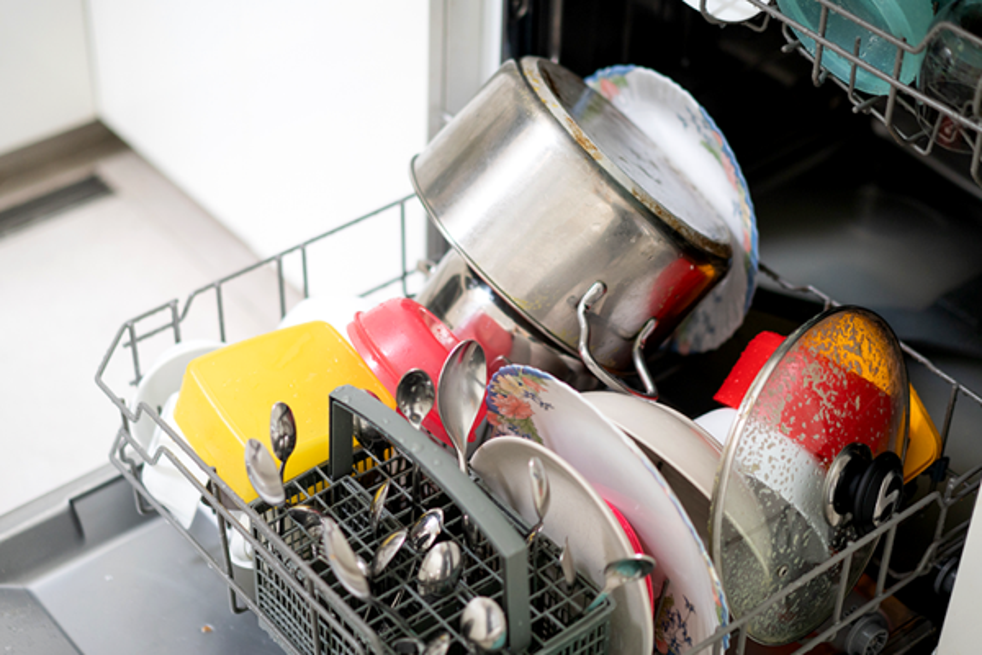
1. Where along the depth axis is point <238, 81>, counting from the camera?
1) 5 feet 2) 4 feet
1)
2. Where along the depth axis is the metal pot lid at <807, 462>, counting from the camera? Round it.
3 feet.
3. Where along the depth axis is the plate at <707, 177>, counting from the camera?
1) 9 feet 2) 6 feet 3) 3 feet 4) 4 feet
4)
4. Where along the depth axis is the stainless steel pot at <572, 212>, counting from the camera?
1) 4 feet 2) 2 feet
1)
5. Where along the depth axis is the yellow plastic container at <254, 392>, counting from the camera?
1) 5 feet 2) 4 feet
2)
